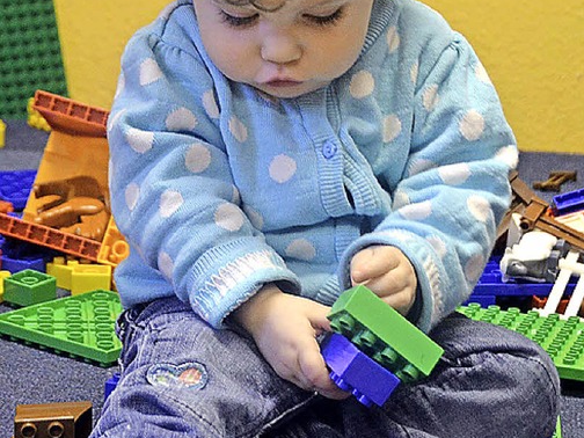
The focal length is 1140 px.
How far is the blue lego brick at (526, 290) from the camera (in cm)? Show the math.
Edges: (482, 273), (569, 296)
Physical size ≈ 8.9 cm
Size in the image = √((569 - 482)² + (296 - 273)²) = 90 px
Depth = focal length · physical size / size in the image = 1140 · 8.9 / 90 = 112.7 cm
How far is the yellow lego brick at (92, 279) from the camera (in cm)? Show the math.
Edges: (70, 279), (111, 279)
Physical size ≈ 4.2 cm
Size in the image = 111 - 70 = 41 px
Depth = focal length · physical size / size in the image = 1140 · 4.2 / 41 = 116.8 cm
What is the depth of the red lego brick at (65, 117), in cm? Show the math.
Edges: (32, 106), (106, 128)
Physical size ≈ 8.1 cm
Size in the image = √((106 - 32)² + (128 - 106)²) = 77 px
Depth = focal length · physical size / size in the image = 1140 · 8.1 / 77 = 119.9 cm
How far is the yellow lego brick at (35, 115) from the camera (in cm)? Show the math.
Edges: (29, 98), (47, 132)
Physical size ≈ 6.4 cm
Size in the image = √((47 - 29)² + (132 - 98)²) = 38 px
Depth = focal length · physical size / size in the image = 1140 · 6.4 / 38 = 192.0 cm
